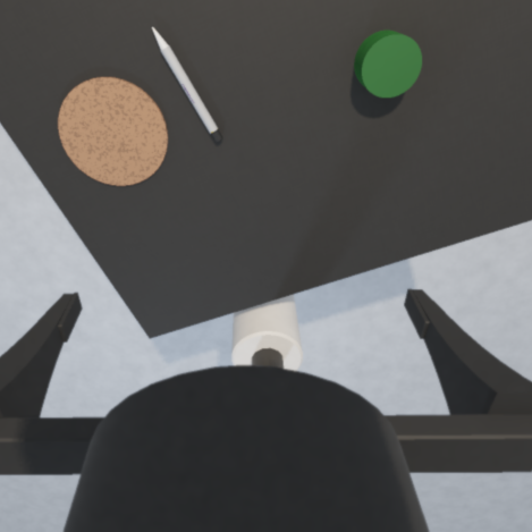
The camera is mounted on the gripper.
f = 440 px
Q1. How far are the pincers' tips from the cylinder at (388, 64)? No need to be exact.
A1. about 0.30 metres

Q2. Camera-to-pen at (188, 87) range? No need to be exact.
A2. about 0.39 metres

Q3. For the pen at (188, 87), what's the left/right correction for the gripper? No need to be exact.
A3. left 0.05 metres

Q4. How far does the coaster at (112, 131) lie from the point of view of this shot? No need to be exact.
A4. about 0.42 metres

